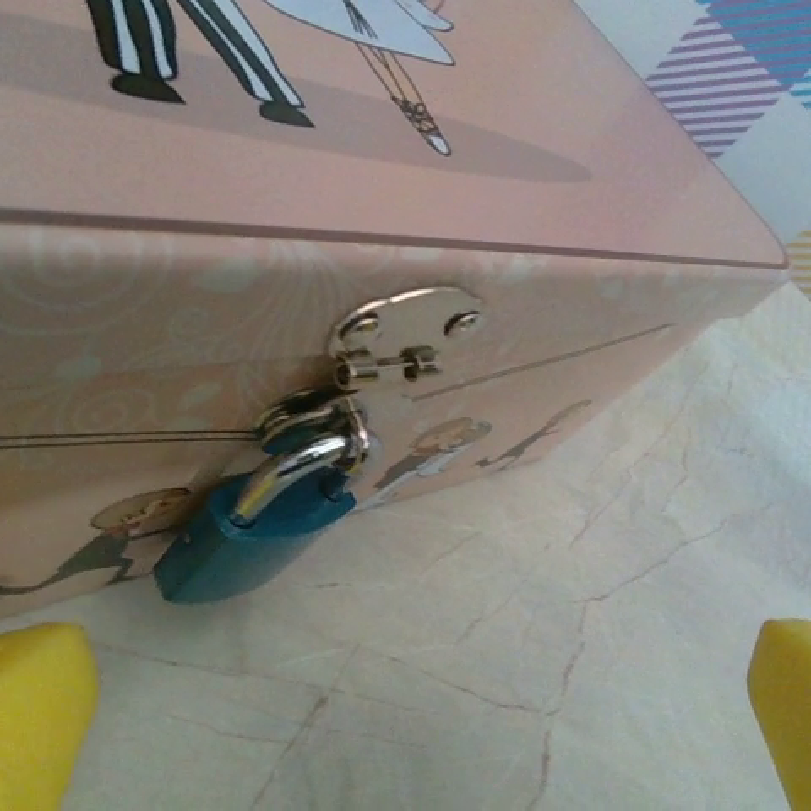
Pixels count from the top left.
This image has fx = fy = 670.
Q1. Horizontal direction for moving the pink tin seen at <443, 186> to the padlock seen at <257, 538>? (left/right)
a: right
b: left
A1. b

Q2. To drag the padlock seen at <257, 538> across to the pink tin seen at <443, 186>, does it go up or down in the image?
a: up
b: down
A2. a

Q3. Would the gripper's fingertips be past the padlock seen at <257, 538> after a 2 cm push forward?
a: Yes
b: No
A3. a

